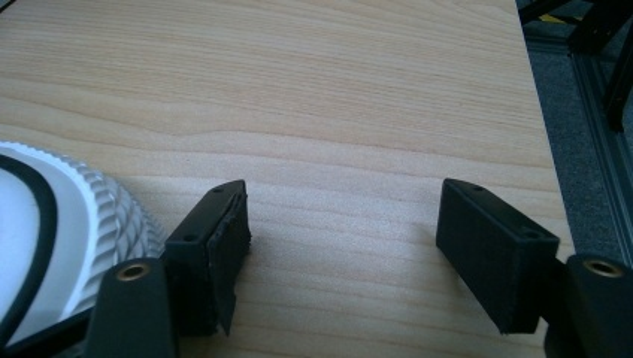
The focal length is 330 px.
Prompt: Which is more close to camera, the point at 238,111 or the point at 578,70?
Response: the point at 238,111

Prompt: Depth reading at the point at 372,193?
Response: ~0.122 meters

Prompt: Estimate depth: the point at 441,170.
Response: ~0.126 meters

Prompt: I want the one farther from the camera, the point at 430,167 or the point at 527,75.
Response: the point at 527,75

